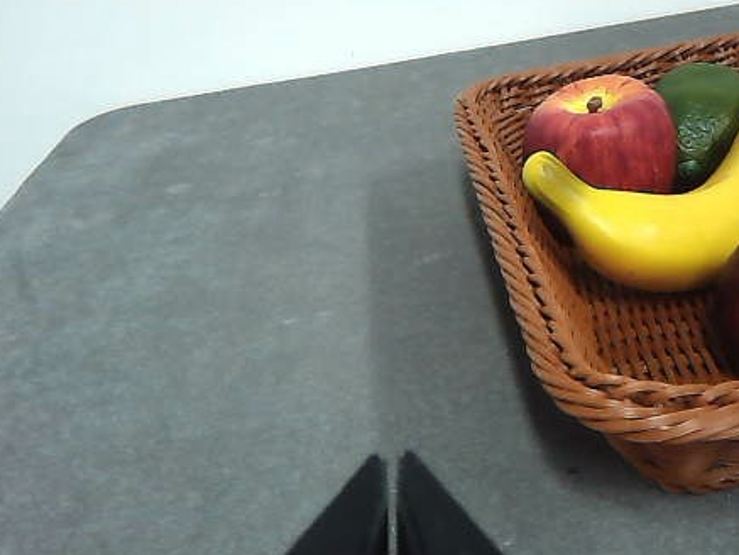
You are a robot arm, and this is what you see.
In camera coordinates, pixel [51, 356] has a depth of 15.1 inches.
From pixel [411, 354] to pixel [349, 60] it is 16.9 inches.
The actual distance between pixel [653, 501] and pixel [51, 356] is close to 11.2 inches.
